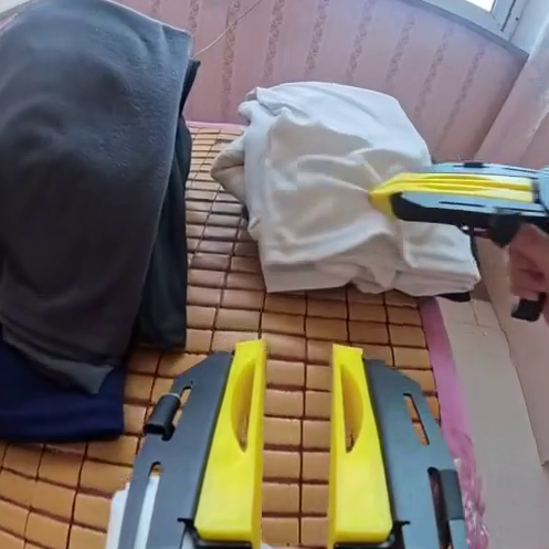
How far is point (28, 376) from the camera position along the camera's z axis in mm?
249

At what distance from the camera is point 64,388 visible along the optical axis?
0.844 ft

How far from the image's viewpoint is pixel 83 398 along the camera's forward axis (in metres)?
0.25

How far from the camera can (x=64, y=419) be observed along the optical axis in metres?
0.23

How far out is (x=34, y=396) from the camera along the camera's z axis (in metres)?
0.24

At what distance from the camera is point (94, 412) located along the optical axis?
0.24m

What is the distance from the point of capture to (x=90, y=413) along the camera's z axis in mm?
243

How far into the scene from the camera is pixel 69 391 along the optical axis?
10.06 inches

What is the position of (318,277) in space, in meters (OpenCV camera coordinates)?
(0.050, 0.003, 0.355)

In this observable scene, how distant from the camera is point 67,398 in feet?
0.82
